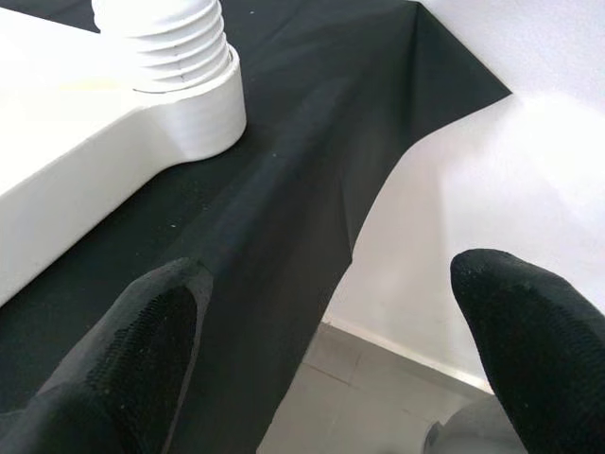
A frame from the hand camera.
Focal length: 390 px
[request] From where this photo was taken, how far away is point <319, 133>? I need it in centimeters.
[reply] 21.8 centimeters
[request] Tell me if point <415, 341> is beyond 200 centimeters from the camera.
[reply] No
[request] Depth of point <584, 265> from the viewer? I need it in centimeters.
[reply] 46.1 centimeters
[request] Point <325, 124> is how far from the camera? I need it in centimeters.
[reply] 22.4 centimeters
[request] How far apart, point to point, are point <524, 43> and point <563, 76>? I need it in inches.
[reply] 1.8 inches
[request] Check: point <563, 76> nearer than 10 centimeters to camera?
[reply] No
